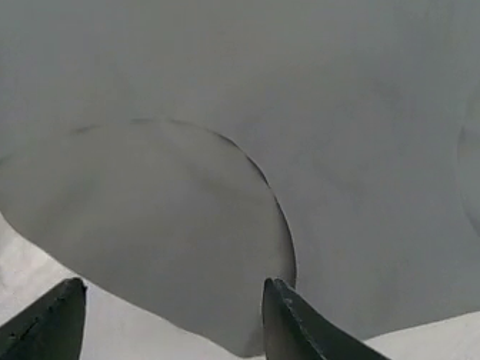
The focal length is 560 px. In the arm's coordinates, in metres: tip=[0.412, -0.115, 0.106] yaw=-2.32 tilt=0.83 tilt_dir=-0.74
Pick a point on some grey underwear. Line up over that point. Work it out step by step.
Grey underwear: pixel (312, 63)
Spot straight below the gripper: (186, 251)
Offset right in the image ≈ 0.054 m
Offset up in the image ≈ 0.082 m
Image right, in the arm's axes = (cos(yaw), sin(yaw)) = (cos(-2.32), sin(-2.32)) = (-0.681, -0.732)
Image up, in the arm's axes = (-sin(yaw), cos(yaw)) = (0.732, -0.681)
Move = offset right × image right + offset up × image up = 0.054 × (-0.681, -0.732) + 0.082 × (0.732, -0.681) = (0.023, -0.095) m
Goal = tip + move = (0.412, -0.115) + (0.023, -0.095) = (0.435, -0.210) m
Distance to move = √(0.023² + (-0.095)²) = 0.098 m
Already lined up (within 0.02 m)? 0.098 ≥ 0.02, so no
